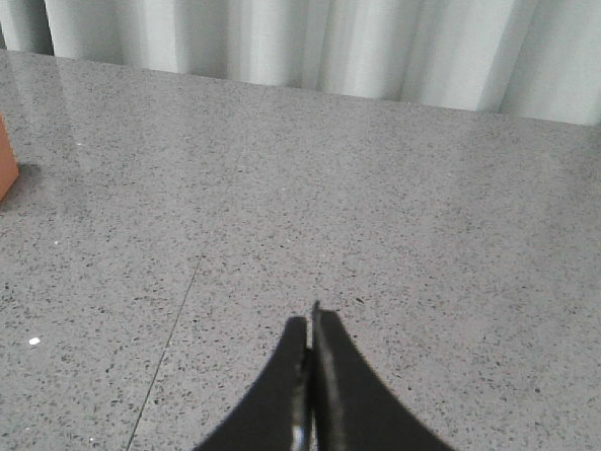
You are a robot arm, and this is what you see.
Question: Can you tell how far point [329, 411] is from the camera?
Answer: 7.7 cm.

Question: Estimate how far from the lens point [94, 59] is.
Answer: The depth is 66.0 cm.

Question: depth of point [111, 398]
Answer: The depth is 28.7 cm.

Question: Could you check which is nearer to the camera, point [438, 283] or point [489, 6]?
Answer: Point [438, 283] is closest.

